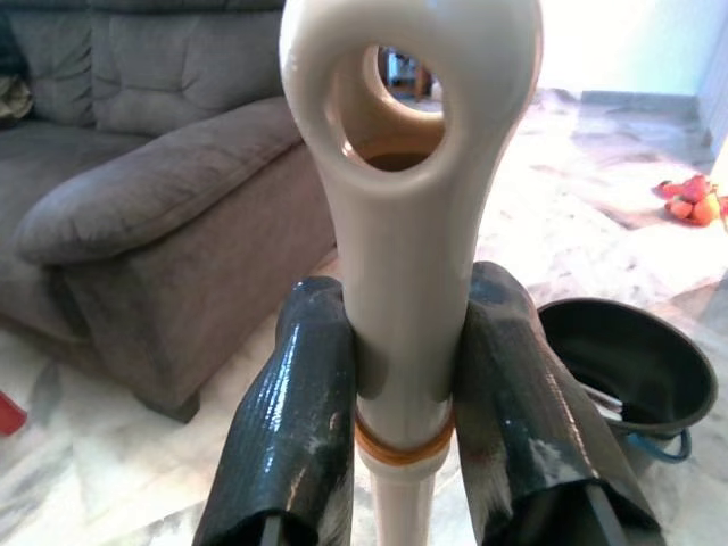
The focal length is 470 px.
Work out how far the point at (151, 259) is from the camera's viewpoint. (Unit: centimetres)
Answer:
The point at (151, 259) sits about 78.1 centimetres away.
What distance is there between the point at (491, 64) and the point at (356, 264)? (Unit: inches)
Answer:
It's about 1.3 inches.
